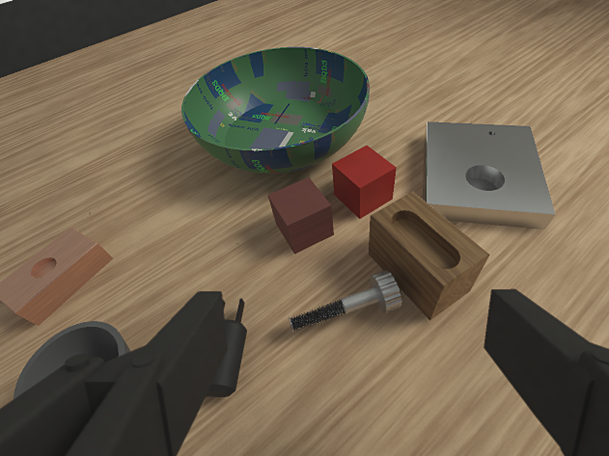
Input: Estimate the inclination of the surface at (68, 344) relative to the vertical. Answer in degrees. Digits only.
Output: 13
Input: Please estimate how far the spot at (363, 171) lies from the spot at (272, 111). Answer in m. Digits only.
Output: 0.150
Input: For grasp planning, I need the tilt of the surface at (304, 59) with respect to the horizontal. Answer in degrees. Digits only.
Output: 79
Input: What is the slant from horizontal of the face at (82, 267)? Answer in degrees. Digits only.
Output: 90
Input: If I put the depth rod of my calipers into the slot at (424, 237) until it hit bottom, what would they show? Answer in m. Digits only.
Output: 0.008
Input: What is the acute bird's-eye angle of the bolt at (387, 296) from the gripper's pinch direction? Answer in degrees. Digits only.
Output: 19
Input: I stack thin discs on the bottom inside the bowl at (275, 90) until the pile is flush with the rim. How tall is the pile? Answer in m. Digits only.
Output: 0.042
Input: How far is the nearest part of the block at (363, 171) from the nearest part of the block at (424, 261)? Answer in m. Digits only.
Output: 0.029
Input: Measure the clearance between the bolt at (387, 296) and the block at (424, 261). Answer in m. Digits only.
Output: 0.006
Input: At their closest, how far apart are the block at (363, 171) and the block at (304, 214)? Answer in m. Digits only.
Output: 0.021
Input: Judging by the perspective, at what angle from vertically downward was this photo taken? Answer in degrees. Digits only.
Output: 39
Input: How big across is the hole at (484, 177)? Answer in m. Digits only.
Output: 0.028
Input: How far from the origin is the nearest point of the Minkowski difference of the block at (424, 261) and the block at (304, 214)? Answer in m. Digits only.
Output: 0.030
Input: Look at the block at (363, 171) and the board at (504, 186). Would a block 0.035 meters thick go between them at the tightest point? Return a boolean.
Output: False
